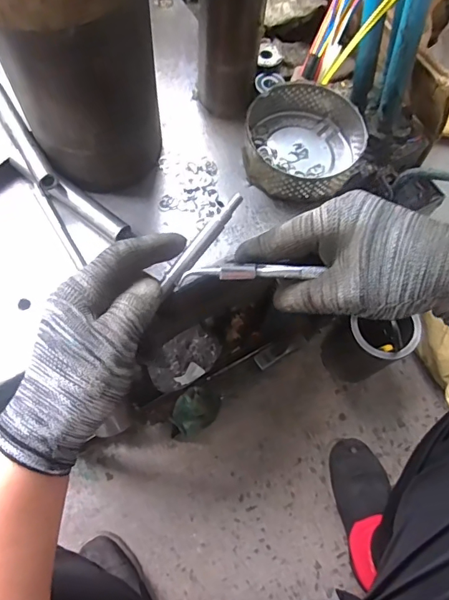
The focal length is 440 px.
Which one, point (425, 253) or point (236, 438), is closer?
point (425, 253)

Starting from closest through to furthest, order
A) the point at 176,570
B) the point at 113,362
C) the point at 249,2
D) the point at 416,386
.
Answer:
the point at 113,362
the point at 249,2
the point at 176,570
the point at 416,386

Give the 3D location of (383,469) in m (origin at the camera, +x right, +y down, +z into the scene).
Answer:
(0.300, 0.322, 0.813)

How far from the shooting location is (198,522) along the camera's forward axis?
76.0 centimetres

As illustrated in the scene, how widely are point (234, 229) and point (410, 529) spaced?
35.5 cm

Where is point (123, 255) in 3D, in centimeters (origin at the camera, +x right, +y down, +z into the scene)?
(-6.7, -2.8, 29.4)

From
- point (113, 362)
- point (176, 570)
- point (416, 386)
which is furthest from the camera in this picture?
point (416, 386)

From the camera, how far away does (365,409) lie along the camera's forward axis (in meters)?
0.87

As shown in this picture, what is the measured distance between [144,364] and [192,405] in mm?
117

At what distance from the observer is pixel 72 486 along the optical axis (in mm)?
762

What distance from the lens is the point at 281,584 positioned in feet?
2.40

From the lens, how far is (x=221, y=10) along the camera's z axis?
1.481 feet

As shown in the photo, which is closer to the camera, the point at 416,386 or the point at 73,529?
the point at 73,529

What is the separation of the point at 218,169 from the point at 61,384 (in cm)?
33.5

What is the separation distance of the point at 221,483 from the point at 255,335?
0.29 m

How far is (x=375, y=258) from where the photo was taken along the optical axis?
0.28 meters

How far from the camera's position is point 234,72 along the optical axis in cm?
50.2

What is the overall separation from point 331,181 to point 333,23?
208 mm

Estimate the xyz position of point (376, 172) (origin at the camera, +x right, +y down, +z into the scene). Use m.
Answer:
(0.209, -0.170, 0.644)

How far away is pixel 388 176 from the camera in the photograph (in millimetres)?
644

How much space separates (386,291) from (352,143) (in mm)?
293

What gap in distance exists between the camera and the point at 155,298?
29.8 cm

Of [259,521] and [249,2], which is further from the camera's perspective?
[259,521]
